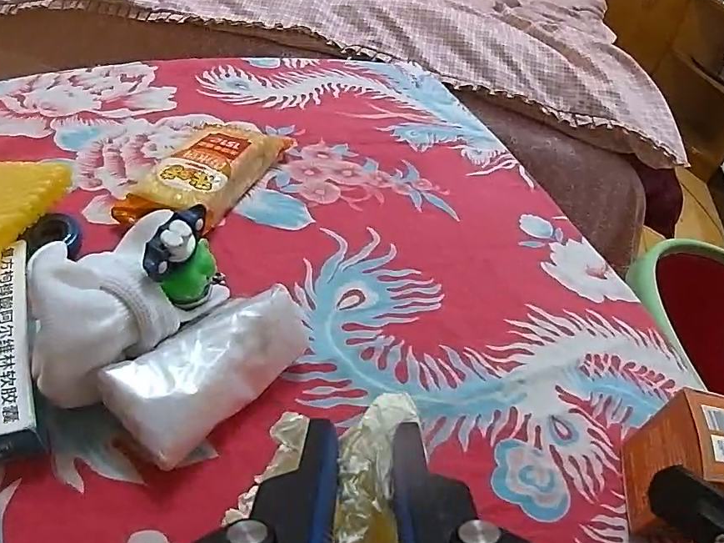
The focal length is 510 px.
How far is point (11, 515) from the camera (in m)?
0.126
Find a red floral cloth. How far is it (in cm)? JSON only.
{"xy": [439, 277], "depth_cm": 24.8}
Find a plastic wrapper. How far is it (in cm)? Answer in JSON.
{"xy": [207, 371], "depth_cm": 15.4}
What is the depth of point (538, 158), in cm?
65.8
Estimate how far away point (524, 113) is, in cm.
65.4
